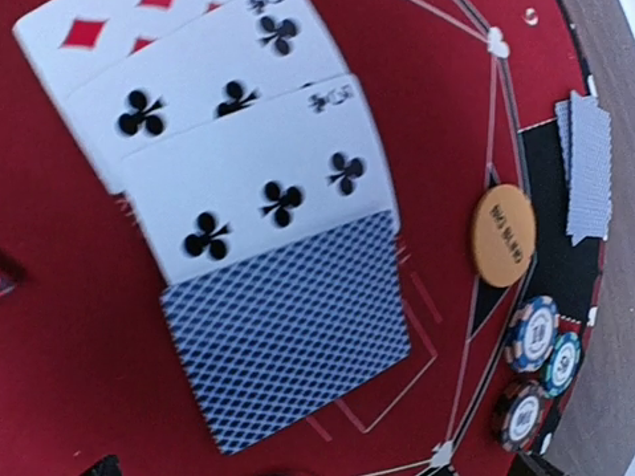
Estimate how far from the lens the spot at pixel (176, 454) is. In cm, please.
around 13.2cm
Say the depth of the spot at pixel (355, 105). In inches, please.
around 6.0in
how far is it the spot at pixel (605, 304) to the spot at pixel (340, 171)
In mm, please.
around 249mm
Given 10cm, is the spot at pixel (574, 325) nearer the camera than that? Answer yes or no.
no
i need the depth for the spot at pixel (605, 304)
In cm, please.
around 27.9cm
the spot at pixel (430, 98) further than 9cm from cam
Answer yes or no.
yes
